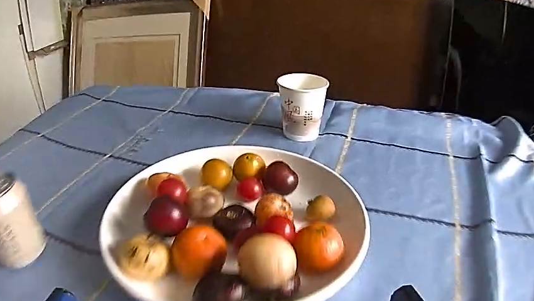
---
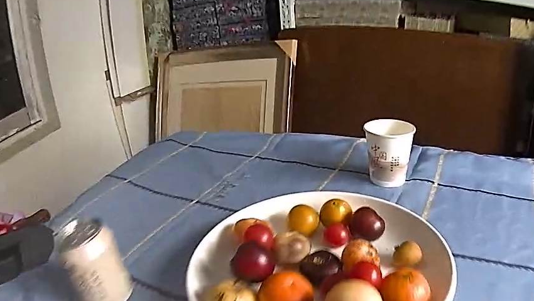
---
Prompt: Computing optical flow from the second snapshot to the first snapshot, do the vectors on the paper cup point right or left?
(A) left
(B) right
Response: A

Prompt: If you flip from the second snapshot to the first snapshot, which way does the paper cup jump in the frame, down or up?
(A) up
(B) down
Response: A

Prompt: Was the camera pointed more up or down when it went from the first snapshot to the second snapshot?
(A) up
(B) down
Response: A

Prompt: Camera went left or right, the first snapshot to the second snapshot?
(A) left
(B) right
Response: A

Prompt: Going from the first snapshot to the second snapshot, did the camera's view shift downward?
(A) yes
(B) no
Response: B

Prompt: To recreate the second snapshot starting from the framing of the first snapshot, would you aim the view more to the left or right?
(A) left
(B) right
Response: A

